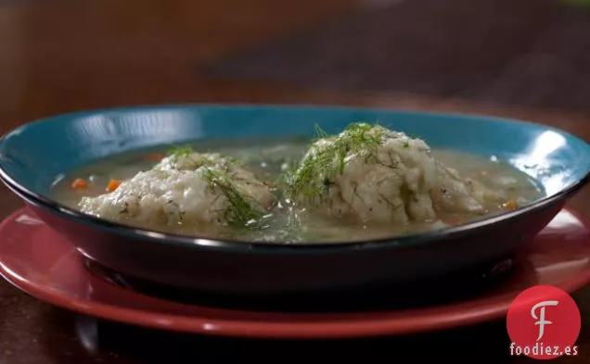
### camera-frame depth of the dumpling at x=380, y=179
About 50.8 cm.

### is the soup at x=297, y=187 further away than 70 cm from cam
No.

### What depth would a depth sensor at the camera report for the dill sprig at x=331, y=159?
About 52.0 cm.

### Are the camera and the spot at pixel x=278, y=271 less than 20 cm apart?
No.

